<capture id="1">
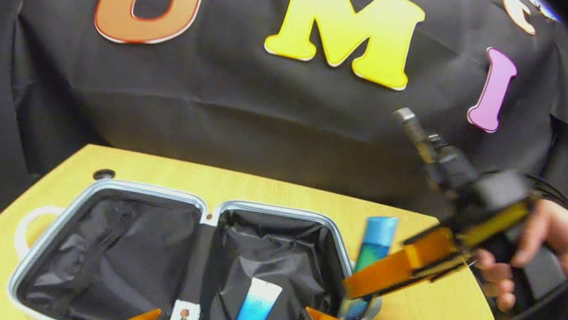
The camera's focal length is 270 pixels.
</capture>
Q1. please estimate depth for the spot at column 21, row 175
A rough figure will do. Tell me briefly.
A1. It's about 481 millimetres away.

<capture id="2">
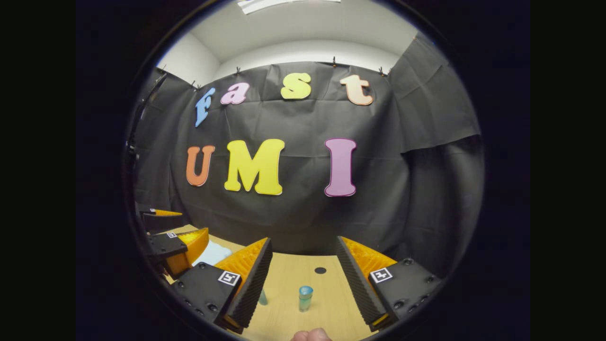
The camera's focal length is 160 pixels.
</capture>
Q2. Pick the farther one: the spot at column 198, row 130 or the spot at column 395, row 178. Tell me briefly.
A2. The spot at column 198, row 130 is deeper.

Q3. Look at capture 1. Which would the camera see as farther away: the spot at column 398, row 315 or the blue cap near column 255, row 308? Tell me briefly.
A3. The spot at column 398, row 315 lies farther out.

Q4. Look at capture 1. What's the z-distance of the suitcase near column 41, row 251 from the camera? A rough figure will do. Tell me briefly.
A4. Looks like 208 millimetres.

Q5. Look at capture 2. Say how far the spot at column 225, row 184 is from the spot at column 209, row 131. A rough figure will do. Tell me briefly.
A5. ~446 millimetres

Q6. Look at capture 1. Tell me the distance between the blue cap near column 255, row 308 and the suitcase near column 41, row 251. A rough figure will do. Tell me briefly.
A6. My estimate is 296 millimetres.

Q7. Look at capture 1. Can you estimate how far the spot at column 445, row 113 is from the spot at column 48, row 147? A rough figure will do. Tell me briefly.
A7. They're about 1115 millimetres apart.

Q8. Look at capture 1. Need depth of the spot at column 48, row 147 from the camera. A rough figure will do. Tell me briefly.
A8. Approximately 549 millimetres.

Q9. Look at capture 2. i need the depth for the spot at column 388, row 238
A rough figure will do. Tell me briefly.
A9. Depth: 748 millimetres.

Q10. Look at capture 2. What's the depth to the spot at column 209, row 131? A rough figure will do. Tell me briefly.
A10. That's 860 millimetres.

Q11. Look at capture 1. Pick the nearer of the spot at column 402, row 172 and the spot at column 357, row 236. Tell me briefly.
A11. The spot at column 357, row 236, I think.

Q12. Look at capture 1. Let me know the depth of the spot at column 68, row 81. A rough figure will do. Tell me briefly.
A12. Somewhere near 498 millimetres.

